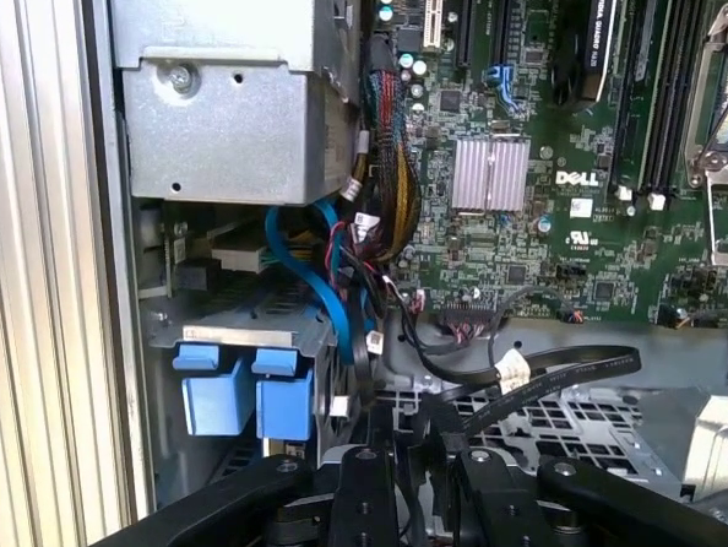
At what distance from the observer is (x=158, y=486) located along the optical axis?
0.699 ft

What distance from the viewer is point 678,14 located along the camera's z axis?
262mm

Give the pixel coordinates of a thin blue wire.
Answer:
(338,315)

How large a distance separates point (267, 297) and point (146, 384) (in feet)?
0.235

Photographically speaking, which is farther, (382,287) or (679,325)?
(679,325)

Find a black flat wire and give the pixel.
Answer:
(558,372)

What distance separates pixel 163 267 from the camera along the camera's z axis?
0.201 meters

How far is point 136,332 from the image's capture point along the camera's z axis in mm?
184

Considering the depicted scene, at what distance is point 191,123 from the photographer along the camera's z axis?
0.539 ft

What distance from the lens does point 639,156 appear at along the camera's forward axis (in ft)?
0.857

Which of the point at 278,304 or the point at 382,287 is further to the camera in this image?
the point at 382,287

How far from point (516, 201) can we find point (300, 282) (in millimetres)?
139

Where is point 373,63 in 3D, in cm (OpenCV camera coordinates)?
(0.4, -9.7, 22.4)

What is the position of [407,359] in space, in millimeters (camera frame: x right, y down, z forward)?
(31, 61, 344)

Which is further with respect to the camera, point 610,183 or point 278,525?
point 610,183

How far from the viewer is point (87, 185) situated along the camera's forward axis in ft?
0.539

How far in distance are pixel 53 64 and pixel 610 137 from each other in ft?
0.923

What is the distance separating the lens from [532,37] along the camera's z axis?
0.910 ft

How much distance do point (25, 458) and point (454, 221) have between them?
0.809ft
